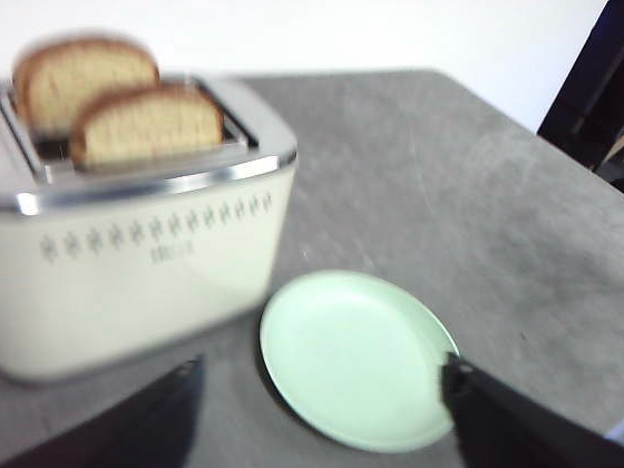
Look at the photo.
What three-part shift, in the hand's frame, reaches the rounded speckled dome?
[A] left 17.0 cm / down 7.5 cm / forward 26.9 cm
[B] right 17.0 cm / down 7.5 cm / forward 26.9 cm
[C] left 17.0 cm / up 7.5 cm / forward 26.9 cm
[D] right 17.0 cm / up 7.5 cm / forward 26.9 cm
[C] left 17.0 cm / up 7.5 cm / forward 26.9 cm
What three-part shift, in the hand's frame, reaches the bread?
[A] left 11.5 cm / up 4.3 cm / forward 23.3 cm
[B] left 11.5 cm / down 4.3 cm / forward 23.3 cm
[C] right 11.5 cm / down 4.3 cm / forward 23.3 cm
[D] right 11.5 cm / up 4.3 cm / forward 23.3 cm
[A] left 11.5 cm / up 4.3 cm / forward 23.3 cm
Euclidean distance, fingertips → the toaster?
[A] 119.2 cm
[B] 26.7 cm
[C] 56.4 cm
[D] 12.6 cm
[B] 26.7 cm
